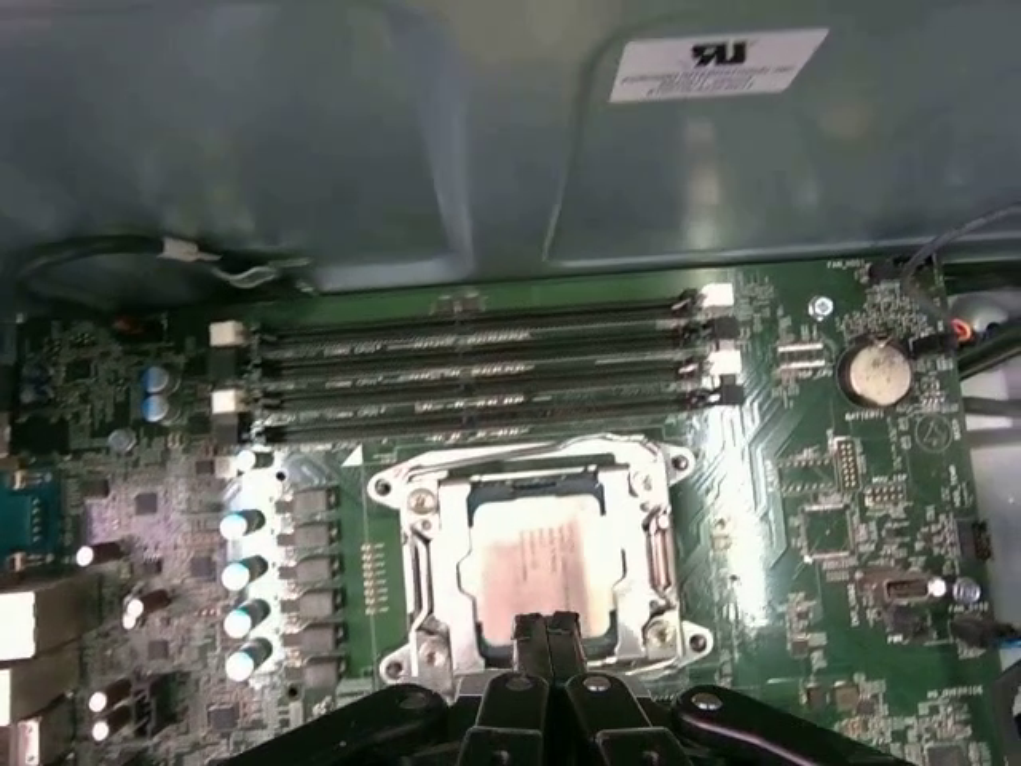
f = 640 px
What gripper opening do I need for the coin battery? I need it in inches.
0.9 inches

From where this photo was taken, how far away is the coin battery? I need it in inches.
7.9 inches

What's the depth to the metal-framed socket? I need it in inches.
7.7 inches

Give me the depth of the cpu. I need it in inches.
7.6 inches

